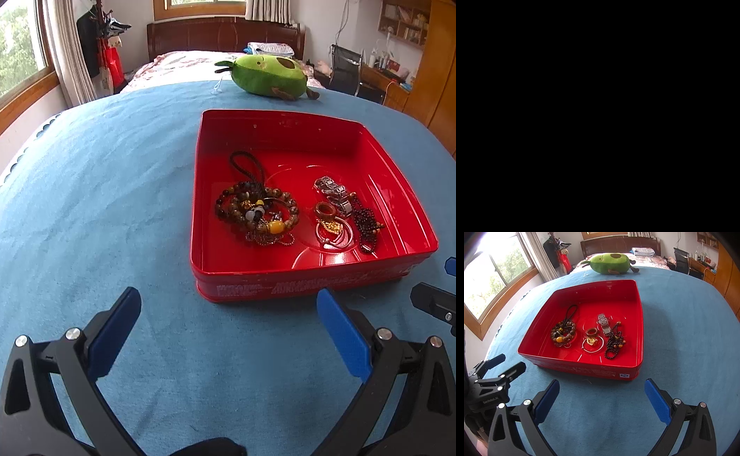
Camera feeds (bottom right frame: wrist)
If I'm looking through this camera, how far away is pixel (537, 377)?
about 8.5 inches
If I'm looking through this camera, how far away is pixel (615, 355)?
about 7.9 inches
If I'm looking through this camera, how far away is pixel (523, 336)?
about 12.3 inches
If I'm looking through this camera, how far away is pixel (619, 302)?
about 11.1 inches
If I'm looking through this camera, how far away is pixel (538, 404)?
about 2.5 inches
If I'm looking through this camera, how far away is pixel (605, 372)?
about 5.9 inches
